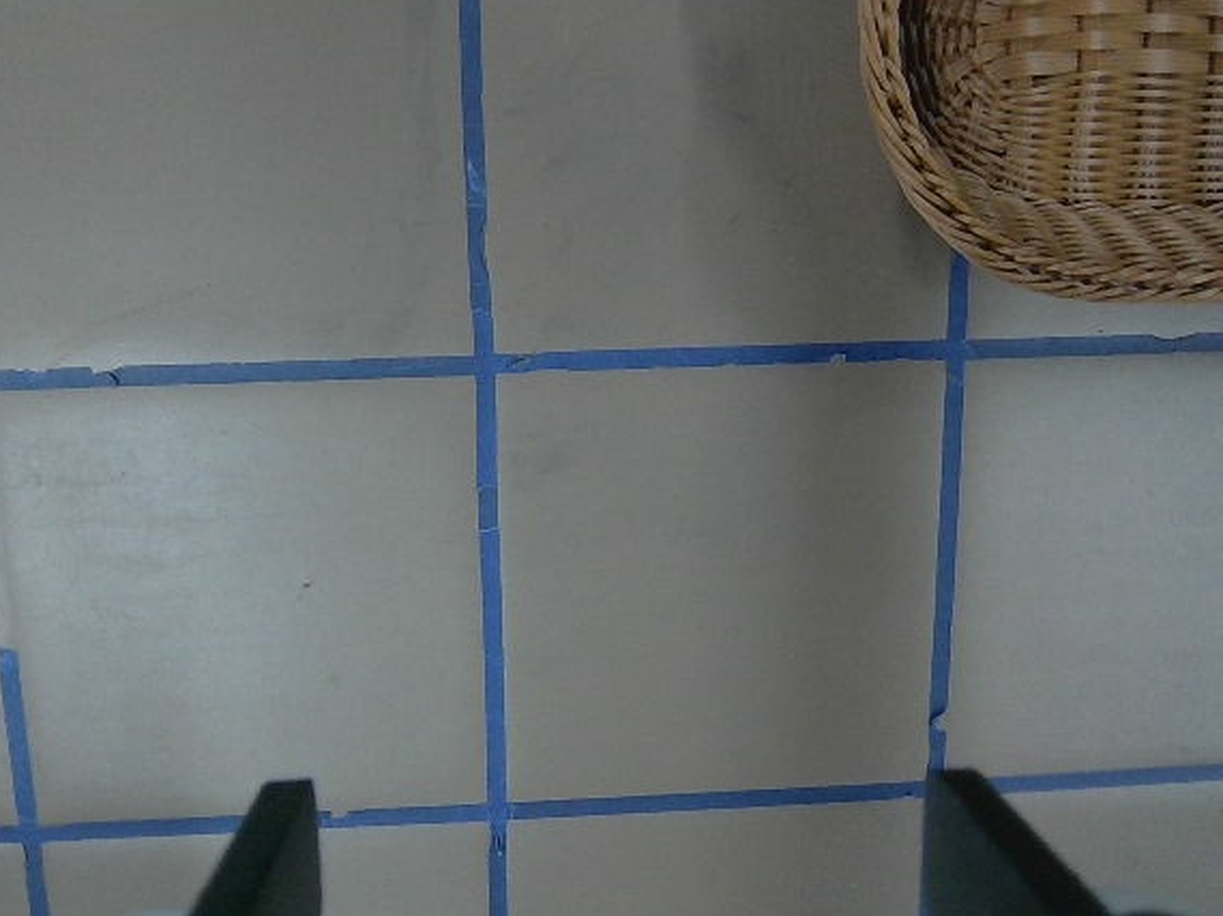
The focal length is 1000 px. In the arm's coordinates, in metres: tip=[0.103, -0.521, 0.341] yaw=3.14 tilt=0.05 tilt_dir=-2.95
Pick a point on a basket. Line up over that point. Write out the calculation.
Basket: pixel (1043, 56)
Where the gripper would land: (535, 484)
Error right in the image: about 0.241 m
Error up in the image: about 0.197 m
Image right, in the arm's axes = (cos(yaw), sin(yaw)) = (cos(3.14), sin(3.14)) = (-1.000, 0.002)
Image up, in the arm's axes = (-sin(yaw), cos(yaw)) = (-0.002, -1.000)
Move = error right * image right + error up * image up = 0.241 * (-1.000, 0.002) + 0.197 * (-0.002, -1.000) = (-0.241, -0.197) m
New position = tip + move = (0.103, -0.521) + (-0.241, -0.197) = (-0.138, -0.718) m
Length of the move = sqrt((-0.241)^2 + (-0.197)^2) = 0.311 m
Lined up to begin with (within 0.02 m)? 0.311 >= 0.02, so no
